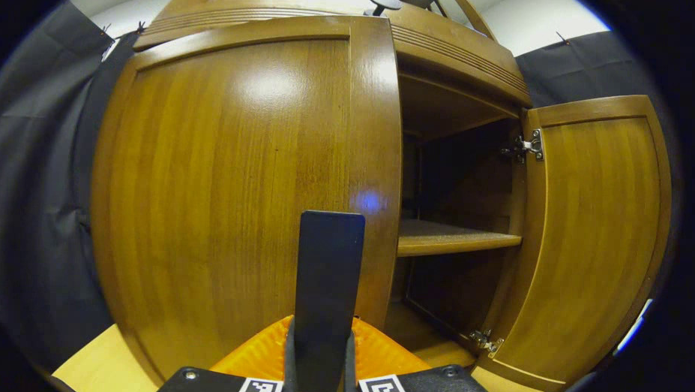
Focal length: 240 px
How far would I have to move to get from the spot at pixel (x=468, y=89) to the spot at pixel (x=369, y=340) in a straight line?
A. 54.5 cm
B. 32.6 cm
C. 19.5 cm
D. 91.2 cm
B.
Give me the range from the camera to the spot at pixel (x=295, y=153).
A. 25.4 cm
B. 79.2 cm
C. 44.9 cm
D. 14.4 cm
D.
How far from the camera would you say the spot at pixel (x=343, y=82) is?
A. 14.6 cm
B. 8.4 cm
A.
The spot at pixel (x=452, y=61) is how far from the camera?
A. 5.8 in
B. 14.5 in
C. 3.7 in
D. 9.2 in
D.
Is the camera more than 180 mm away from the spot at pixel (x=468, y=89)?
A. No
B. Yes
B.
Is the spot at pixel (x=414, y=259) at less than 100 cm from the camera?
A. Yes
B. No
A.
